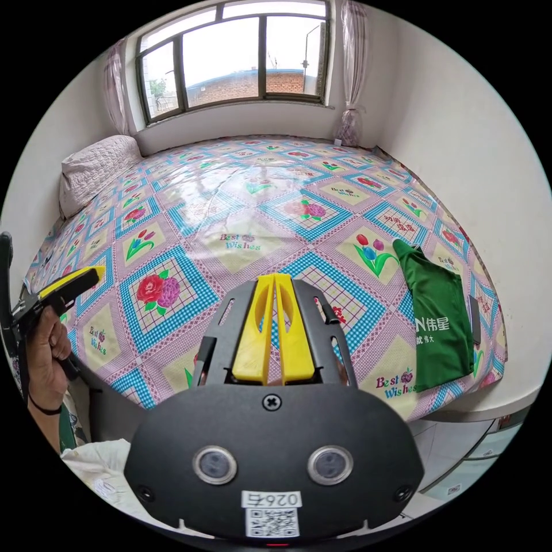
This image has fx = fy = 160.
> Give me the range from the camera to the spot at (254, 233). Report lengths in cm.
52.7 centimeters
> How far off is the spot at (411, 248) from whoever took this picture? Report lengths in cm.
44.1 centimeters
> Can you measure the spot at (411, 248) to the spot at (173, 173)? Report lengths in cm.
147.7 centimeters
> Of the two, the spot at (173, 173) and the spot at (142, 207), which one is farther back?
the spot at (173, 173)
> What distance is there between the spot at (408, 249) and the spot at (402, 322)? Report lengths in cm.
25.5 centimeters
